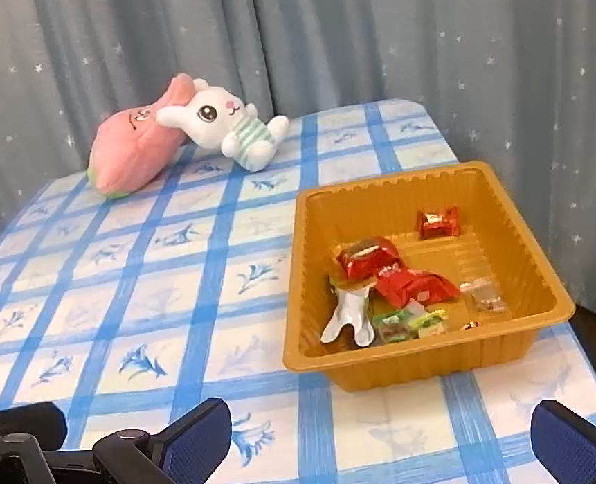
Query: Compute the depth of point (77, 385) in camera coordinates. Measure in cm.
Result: 48.9
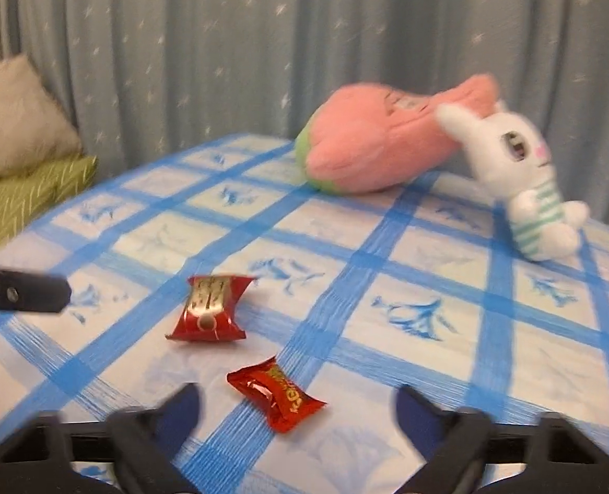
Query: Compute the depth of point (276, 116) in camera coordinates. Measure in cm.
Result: 70.9
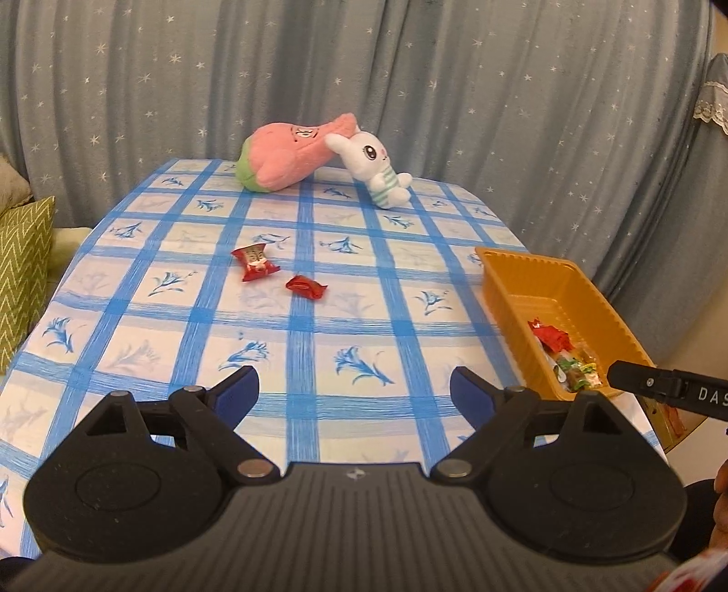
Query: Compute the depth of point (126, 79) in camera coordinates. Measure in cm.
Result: 60.1
